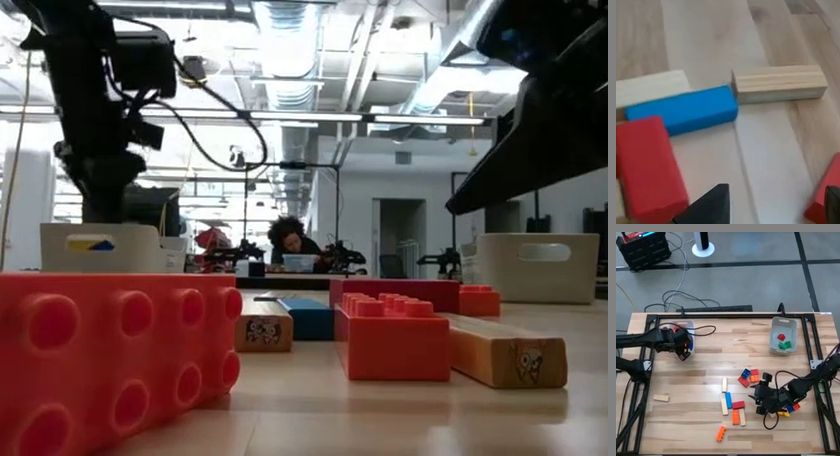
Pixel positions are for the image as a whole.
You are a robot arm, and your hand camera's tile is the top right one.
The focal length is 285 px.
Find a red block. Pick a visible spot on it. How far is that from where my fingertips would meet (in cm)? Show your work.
Where the fingertips would meet: at (779, 196), depth: about 10.9 cm
Red block: at (650, 167), depth: about 15.8 cm
Forward = object depth - fingertip depth = 15.8 - 10.9 = 4.9 cm
Right of the fingertips: about -6.7 cm
Down from the fingertips: about -0.8 cm
Distance = sqrt(forward^2 + right^2 + down^2) = sqrt(4.9^2 + (-6.7)^2 + (-0.8)^2) = 8.3 cm
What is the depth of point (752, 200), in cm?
18.7
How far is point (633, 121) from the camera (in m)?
0.17
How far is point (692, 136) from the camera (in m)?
0.21
